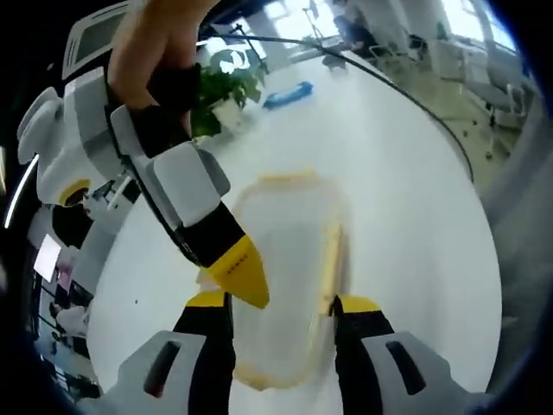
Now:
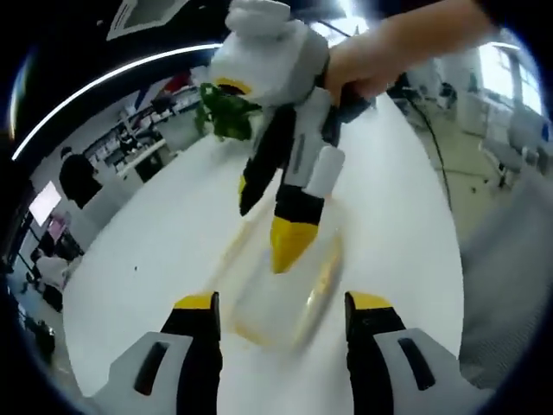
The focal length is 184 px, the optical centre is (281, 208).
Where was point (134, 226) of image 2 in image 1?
[128, 256]
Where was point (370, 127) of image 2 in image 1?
[344, 89]
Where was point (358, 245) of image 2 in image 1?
[360, 229]
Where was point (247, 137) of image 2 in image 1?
[217, 131]
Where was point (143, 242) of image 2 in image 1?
[138, 271]
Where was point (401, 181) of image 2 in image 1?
[393, 139]
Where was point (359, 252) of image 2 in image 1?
[363, 236]
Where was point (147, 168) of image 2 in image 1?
[133, 188]
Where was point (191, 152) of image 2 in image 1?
hidden
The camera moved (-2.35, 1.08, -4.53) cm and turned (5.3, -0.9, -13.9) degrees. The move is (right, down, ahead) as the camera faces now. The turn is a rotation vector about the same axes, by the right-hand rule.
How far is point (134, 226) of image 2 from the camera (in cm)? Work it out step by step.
In image 1: (128, 256)
Lens distortion: too large to triangulate
Depth by eye ≈ 47.0 cm
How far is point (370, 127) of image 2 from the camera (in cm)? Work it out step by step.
In image 1: (344, 89)
Lens distortion: too large to triangulate
Depth by eye ≈ 52.4 cm
